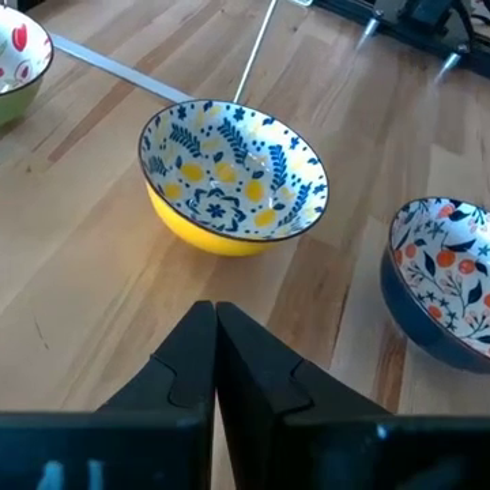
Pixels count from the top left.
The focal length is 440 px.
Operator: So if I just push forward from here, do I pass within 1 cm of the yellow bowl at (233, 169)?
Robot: Nope.
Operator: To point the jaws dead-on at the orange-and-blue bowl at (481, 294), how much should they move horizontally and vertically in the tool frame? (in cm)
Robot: 19.4 to the right; 7.5 down
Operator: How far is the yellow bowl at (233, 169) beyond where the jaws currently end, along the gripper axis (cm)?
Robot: 22.4
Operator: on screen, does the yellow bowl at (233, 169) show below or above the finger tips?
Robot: Above.
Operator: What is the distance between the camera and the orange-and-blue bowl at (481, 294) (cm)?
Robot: 29.7
